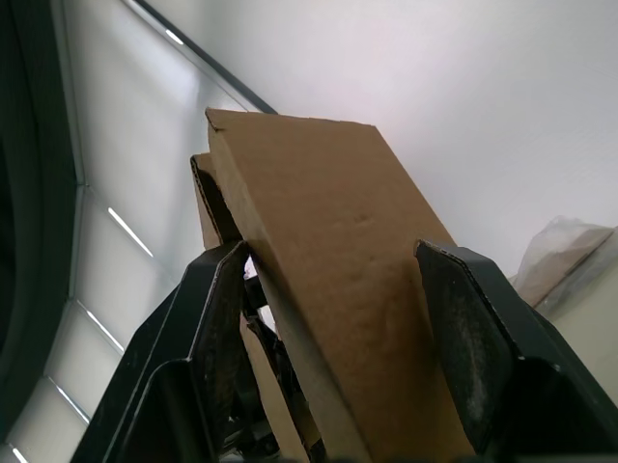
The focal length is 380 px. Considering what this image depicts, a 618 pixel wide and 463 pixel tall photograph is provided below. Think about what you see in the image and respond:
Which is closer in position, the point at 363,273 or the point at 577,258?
the point at 363,273

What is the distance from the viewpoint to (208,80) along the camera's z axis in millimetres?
960

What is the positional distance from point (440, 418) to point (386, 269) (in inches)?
1.42

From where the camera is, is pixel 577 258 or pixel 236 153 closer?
pixel 236 153

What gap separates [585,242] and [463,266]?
53.2cm

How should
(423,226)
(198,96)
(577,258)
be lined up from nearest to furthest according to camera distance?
(423,226), (577,258), (198,96)

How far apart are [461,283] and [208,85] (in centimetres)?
100.8

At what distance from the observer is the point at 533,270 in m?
0.52

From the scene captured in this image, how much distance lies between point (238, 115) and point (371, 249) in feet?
0.18

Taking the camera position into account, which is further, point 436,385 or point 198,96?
point 198,96

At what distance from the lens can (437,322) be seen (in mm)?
88

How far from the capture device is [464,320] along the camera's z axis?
0.07 metres

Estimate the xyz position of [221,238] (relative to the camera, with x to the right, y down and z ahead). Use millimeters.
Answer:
(-26, 3, 111)

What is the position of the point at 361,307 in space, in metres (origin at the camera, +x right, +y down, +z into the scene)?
(0.012, 0.018, 0.089)

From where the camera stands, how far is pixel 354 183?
11.4 cm

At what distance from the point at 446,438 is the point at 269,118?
95 mm

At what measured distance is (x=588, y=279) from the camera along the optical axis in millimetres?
466

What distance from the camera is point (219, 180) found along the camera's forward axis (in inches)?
4.33

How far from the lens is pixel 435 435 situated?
80 mm

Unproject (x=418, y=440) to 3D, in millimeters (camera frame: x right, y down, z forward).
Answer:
(23, 44, 78)

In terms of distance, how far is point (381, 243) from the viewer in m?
0.10

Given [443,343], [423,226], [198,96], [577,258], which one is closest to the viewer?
[443,343]

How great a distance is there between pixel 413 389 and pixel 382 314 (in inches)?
0.68
